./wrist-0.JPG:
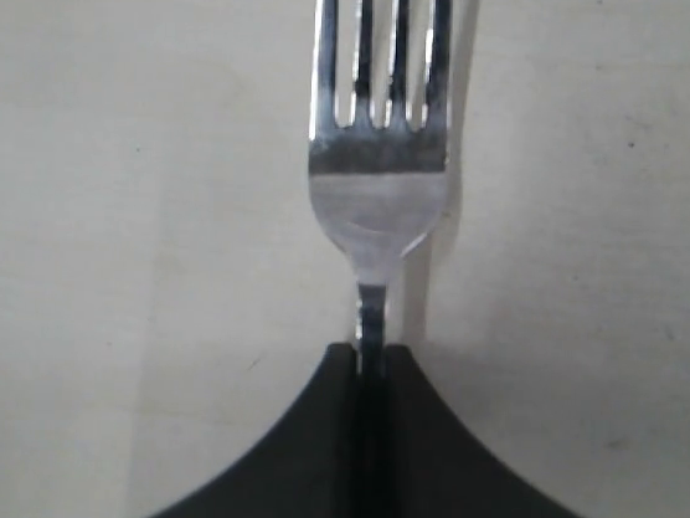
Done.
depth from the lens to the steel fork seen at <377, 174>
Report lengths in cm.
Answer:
11.9 cm
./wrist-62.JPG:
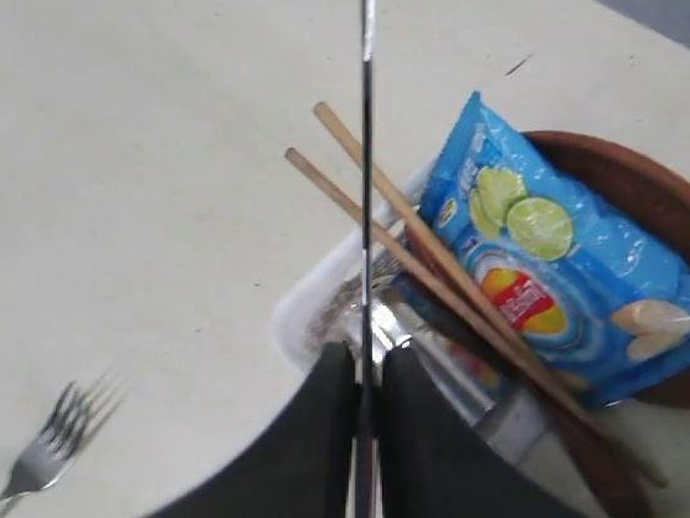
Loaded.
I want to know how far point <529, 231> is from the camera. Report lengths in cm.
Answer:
24.6 cm
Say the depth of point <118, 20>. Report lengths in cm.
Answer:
42.7 cm
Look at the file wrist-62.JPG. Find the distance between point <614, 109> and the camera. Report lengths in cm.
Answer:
36.7 cm
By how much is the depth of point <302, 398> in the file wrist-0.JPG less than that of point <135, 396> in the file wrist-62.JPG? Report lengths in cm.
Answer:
26.1 cm
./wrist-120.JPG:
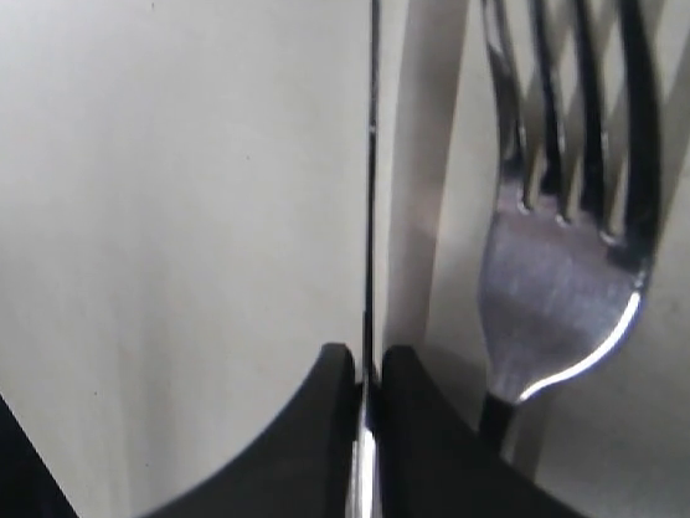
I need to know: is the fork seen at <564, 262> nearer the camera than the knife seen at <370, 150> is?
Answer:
yes
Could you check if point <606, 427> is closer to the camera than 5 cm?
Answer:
no
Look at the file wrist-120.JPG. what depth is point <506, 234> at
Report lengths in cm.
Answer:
10.1 cm
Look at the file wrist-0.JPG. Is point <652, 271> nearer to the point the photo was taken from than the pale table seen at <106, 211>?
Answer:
yes
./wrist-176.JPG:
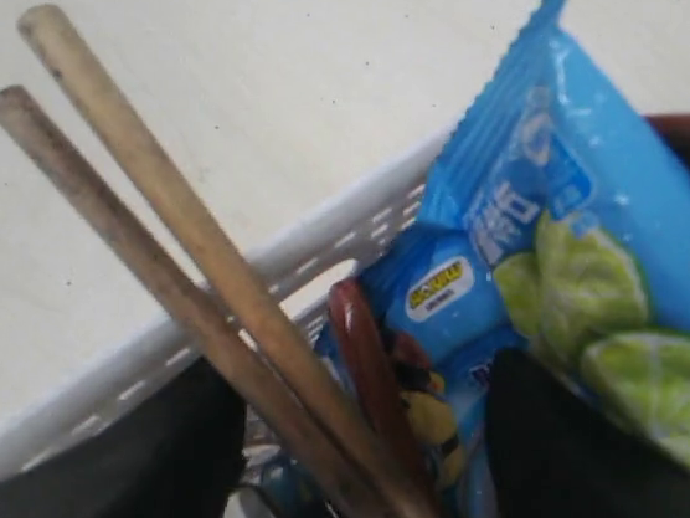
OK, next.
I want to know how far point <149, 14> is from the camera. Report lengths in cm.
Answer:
22.2 cm
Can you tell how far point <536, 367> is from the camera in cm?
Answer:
9.9 cm
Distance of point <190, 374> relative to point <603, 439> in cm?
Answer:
6.3 cm
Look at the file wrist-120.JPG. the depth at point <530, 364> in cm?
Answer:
10.3 cm
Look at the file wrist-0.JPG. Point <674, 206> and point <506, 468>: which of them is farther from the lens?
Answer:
point <674, 206>
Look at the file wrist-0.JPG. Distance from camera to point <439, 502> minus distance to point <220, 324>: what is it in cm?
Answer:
-7.5 cm
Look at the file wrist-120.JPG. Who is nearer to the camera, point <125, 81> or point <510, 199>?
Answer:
point <510, 199>
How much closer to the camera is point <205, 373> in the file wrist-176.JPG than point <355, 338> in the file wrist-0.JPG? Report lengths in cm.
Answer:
3.2 cm
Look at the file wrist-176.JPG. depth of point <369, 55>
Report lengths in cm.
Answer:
22.0 cm
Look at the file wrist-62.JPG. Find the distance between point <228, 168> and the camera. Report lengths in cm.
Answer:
38.7 cm
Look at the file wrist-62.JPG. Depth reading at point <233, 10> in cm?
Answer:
41.9 cm
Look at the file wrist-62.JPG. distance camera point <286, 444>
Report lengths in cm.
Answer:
8.0 cm
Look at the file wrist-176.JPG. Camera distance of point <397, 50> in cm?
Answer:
22.2 cm
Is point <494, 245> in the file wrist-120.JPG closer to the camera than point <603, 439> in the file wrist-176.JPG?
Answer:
no
